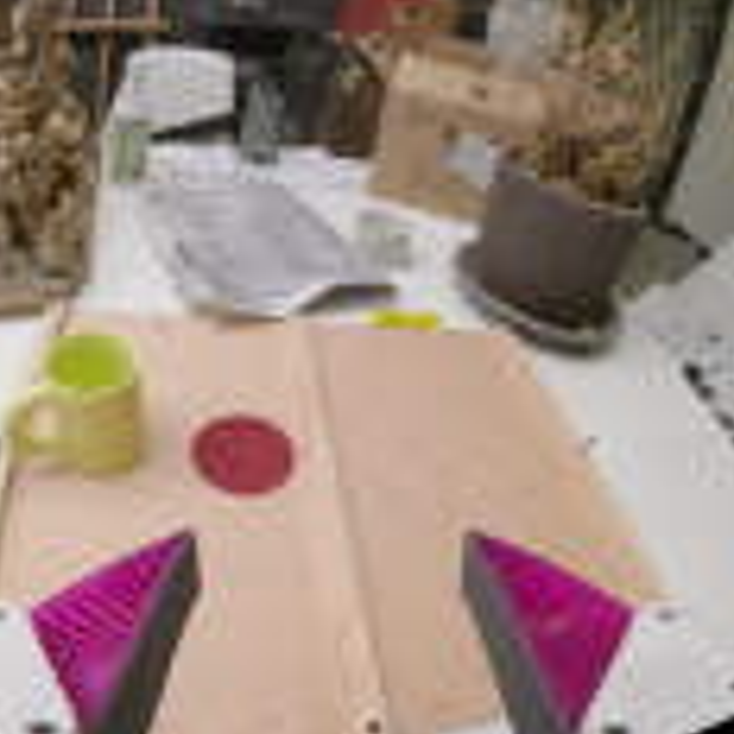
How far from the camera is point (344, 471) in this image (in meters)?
0.482

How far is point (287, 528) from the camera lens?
421mm

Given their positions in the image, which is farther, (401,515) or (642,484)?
(642,484)

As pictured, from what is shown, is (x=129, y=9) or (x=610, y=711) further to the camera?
(x=129, y=9)

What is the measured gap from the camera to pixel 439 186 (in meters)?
0.965

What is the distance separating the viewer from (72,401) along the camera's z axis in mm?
354

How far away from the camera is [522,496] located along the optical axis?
0.501m

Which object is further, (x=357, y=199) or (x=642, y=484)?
(x=357, y=199)

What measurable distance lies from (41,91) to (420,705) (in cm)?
81.3

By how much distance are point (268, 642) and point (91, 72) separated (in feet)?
8.289

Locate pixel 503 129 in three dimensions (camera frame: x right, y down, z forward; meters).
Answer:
(0.240, -0.407, 0.877)

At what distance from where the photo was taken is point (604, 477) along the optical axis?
514 mm

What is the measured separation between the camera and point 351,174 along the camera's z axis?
1075 millimetres

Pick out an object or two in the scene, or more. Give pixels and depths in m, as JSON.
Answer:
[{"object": "wooden model structure", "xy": [9, 148], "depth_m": 0.483}, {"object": "dark red round coaster", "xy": [243, 452], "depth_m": 0.468}, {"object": "tan mat", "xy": [338, 515], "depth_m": 0.422}, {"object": "yellow-green mug", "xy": [79, 408], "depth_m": 0.358}, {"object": "white table", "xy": [705, 515], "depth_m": 0.520}]

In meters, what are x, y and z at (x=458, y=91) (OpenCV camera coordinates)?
(0.165, -0.476, 0.871)

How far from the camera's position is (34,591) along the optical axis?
318mm

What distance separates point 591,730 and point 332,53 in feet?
7.476

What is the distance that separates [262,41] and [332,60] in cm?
47.1
